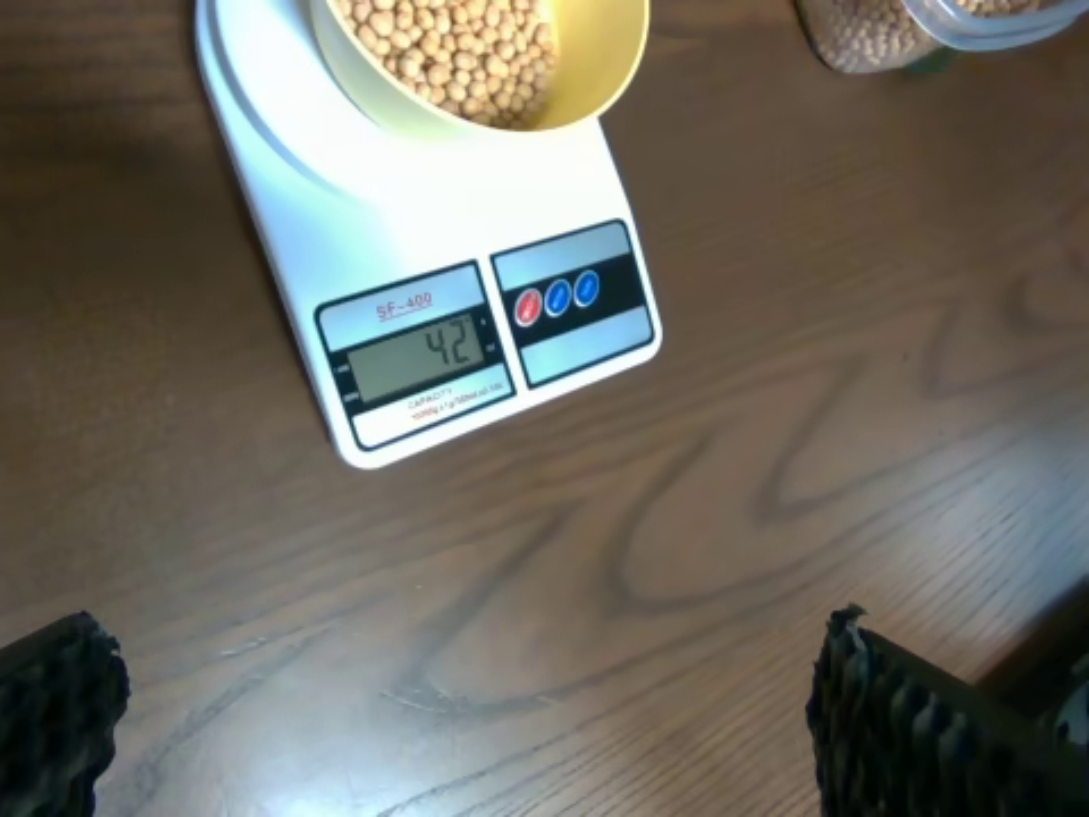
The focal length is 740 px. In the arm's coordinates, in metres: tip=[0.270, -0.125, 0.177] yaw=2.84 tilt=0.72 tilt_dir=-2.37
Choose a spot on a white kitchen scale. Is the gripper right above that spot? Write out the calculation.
White kitchen scale: pixel (454, 253)
Spot straight below the gripper: (272, 577)
Offset right in the picture ≈ 0.058 m
Offset up in the picture ≈ 0.122 m
Picture right, in the arm's axes = (cos(yaw), sin(yaw)) = (cos(2.84), sin(2.84)) = (-0.955, 0.297)
Picture up, in the arm's axes = (-sin(yaw), cos(yaw)) = (-0.297, -0.955)
Move = offset right × picture right + offset up × picture up = 0.058 × (-0.955, 0.297) + 0.122 × (-0.297, -0.955) = (-0.092, -0.099) m
New position = tip + move = (0.270, -0.125) + (-0.092, -0.099) = (0.178, -0.224) m
Length of the move = √((-0.092)² + (-0.099)²) = 0.135 m
Lined up (within 0.02 m)? 0.135 ≥ 0.02, so no
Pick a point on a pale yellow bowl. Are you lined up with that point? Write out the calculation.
Pale yellow bowl: pixel (591, 91)
Spot straight below the gripper: (272, 577)
Offset right in the picture ≈ 0.090 m
Offset up in the picture ≈ 0.169 m
Picture right, in the arm's axes = (cos(yaw), sin(yaw)) = (cos(2.84), sin(2.84)) = (-0.955, 0.297)
Picture up, in the arm's axes = (-sin(yaw), cos(yaw)) = (-0.297, -0.955)
Move = offset right × picture right + offset up × picture up = 0.090 × (-0.955, 0.297) + 0.169 × (-0.297, -0.955) = (-0.136, -0.135) m
New position = tip + move = (0.270, -0.125) + (-0.136, -0.135) = (0.134, -0.260) m
Length of the move = √((-0.136)² + (-0.135)²) = 0.192 m
Lined up (within 0.02 m)? 0.192 ≥ 0.02, so no
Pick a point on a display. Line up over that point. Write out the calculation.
Display: pixel (434, 350)
Spot straight below the gripper: (272, 577)
Offset right in the picture ≈ 0.053 m
Offset up in the picture ≈ 0.085 m
Picture right, in the arm's axes = (cos(yaw), sin(yaw)) = (cos(2.84), sin(2.84)) = (-0.955, 0.297)
Picture up, in the arm's axes = (-sin(yaw), cos(yaw)) = (-0.297, -0.955)
Move = offset right × picture right + offset up × picture up = 0.053 × (-0.955, 0.297) + 0.085 × (-0.297, -0.955) = (-0.076, -0.065) m
New position = tip + move = (0.270, -0.125) + (-0.076, -0.065) = (0.194, -0.190) m
Length of the move = √((-0.076)² + (-0.065)²) = 0.100 m
Lined up to begin with (within 0.02 m)? 0.100 ≥ 0.02, so no
